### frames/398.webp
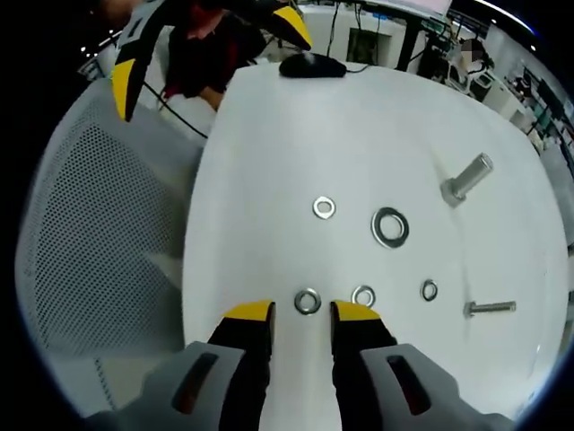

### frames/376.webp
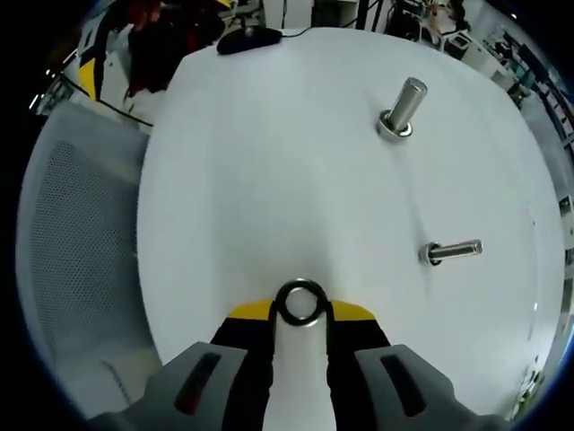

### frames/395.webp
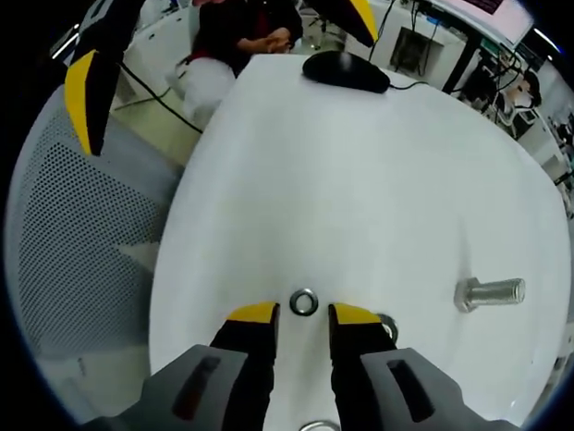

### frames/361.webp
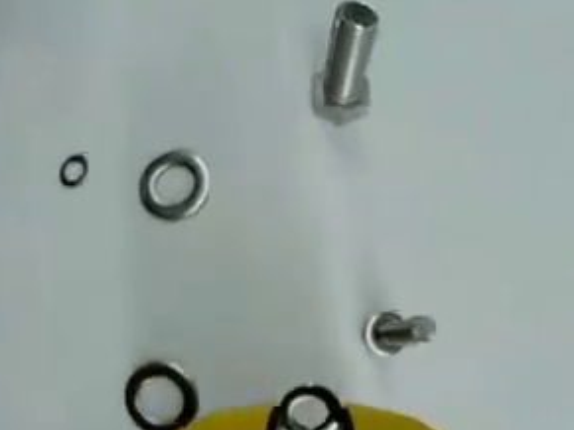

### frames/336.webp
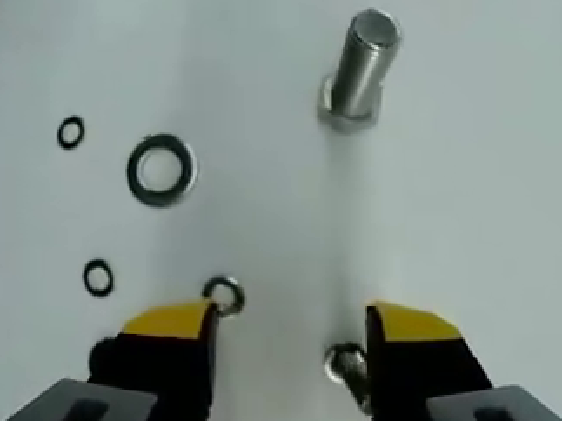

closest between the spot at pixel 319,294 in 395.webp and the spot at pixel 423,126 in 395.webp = spot at pixel 319,294 in 395.webp
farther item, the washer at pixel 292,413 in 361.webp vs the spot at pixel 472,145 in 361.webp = spot at pixel 472,145 in 361.webp
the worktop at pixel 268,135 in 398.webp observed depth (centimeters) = 19.0
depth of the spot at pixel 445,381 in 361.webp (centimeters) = 17.3
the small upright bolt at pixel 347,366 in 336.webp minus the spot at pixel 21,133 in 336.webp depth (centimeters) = -2.6
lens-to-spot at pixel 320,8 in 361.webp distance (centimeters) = 23.9
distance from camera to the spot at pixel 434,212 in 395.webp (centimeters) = 13.6
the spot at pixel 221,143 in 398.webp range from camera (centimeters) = 19.1
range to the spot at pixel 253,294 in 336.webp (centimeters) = 16.3
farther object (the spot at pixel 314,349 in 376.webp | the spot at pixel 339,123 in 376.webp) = spot at pixel 339,123 in 376.webp
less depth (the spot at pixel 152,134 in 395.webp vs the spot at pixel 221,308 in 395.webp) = spot at pixel 221,308 in 395.webp
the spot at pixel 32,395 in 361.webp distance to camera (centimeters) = 16.8
